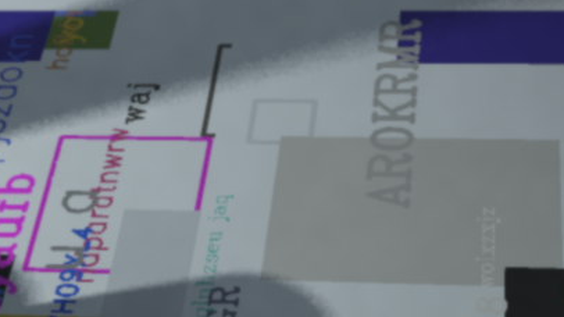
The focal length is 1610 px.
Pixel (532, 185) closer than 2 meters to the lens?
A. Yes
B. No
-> A
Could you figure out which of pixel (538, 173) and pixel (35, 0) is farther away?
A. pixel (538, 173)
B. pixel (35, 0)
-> B
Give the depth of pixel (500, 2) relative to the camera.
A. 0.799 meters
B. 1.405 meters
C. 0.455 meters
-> A
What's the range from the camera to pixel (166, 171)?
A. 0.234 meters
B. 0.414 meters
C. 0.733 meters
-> C
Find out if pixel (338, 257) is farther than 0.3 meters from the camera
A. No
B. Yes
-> B
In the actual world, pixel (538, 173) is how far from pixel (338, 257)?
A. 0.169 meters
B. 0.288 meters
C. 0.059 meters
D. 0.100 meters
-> D
